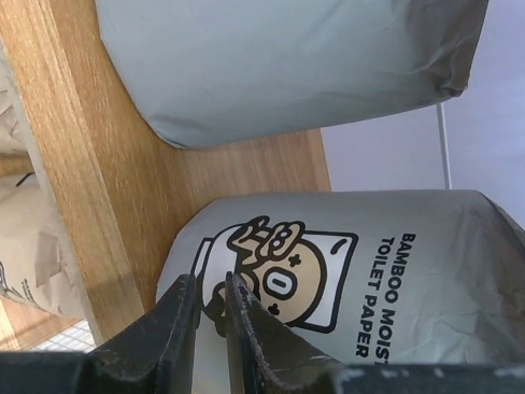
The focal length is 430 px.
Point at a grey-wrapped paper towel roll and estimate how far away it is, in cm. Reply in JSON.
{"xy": [227, 52], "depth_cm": 12.8}
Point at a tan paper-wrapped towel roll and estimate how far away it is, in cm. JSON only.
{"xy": [16, 259], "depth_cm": 28.3}
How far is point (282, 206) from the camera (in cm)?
16.9
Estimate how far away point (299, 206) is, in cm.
16.4
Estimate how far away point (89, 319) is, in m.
0.168
